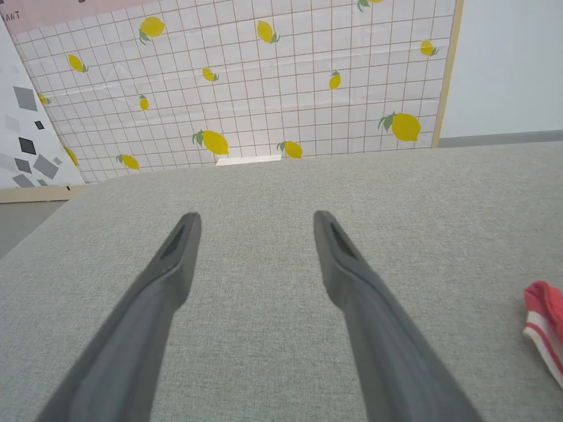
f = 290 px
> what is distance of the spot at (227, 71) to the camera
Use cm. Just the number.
81.8
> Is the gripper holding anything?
No, the gripper is open and there is nothing between its fingers.
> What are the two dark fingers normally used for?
Gripping and picking up objects.
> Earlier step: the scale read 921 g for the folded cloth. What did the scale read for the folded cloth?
The scale read 921 g.
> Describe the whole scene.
Two dark gripper fingers reach over a mostly empty grey, fabric-like surface. Behind it stands a white panel with a grid and yellow lemons, with a patterned panel of grey and black squares at the left. A piece of red and white fabric-like material is partly in view at the right edge.
